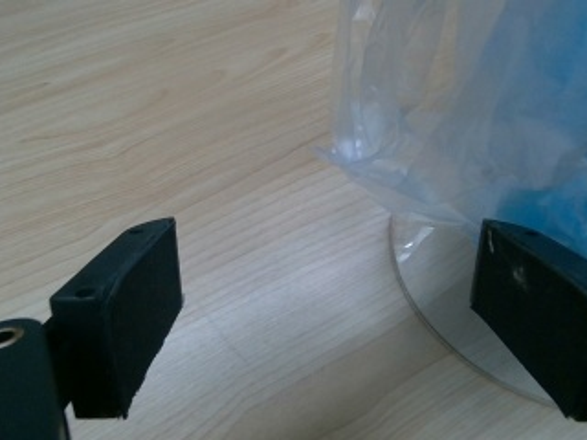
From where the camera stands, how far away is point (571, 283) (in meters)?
0.070

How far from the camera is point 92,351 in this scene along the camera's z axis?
0.220ft

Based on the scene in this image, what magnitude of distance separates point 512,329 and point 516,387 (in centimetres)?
8.6

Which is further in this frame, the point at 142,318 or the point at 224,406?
the point at 224,406

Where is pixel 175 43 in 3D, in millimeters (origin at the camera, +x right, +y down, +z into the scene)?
(-92, -138, 308)

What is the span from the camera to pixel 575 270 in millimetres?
74

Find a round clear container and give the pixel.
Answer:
(448, 321)

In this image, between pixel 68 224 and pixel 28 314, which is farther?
pixel 68 224

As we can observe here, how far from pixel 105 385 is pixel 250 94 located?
0.228 metres

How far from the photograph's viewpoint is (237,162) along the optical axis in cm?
23.1

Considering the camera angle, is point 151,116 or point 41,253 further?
point 151,116

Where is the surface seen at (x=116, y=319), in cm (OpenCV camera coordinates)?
(-3.1, 1.7, 6.9)

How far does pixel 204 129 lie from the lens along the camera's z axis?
0.249m

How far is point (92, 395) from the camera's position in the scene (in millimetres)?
70

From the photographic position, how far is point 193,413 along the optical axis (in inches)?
6.11

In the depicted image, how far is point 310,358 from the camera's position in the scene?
0.541 feet

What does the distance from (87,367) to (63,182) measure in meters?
0.195

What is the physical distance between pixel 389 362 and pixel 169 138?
18.0cm

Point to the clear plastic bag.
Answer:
[485, 118]
